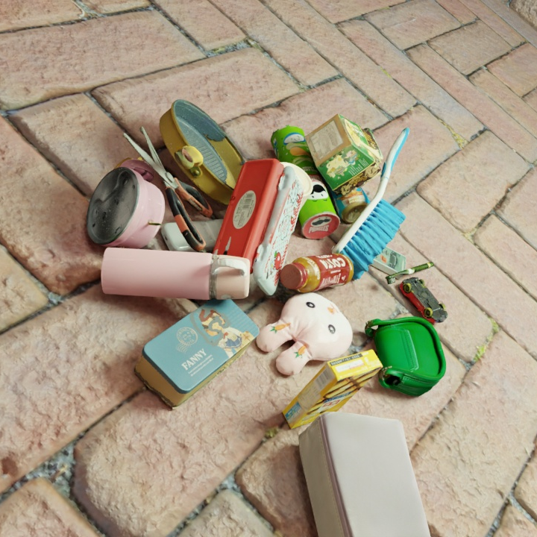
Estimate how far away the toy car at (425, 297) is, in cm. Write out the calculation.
Edge pixels: (406, 279), (441, 322)
Physical span across the view ≈ 10.4 cm
Apparent span = √((441 − 406)² + (322 − 279)²) = 55 px
Focal length ≈ 680 px
Depth = focal length × physical span / apparent span = 680 × 10.4 / 55 = 128.6 cm
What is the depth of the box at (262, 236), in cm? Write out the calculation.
Edge pixels: (288, 163), (241, 296)
Physical span across the view ≈ 22.1 cm
Apparent span = √((288 − 241)² + (296 − 163)²) = 141 px
Depth = focal length × physical span / apparent span = 680 × 22.1 / 141 = 106.6 cm
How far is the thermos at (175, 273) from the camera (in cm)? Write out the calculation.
Edge pixels: (100, 270), (250, 279)
Physical span across the view ≈ 20.7 cm
Apparent span = √((250 − 100)² + (279 − 270)²) = 150 px
Depth = focal length × physical span / apparent span = 680 × 20.7 / 150 = 93.8 cm
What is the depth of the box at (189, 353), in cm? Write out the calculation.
Edge pixels: (148, 388), (242, 310)
Physical span across the view ≈ 16.7 cm
Apparent span = √((242 − 148)² + (388 − 310)²) = 122 px
Depth = focal length × physical span / apparent span = 680 × 16.7 / 122 = 93.1 cm
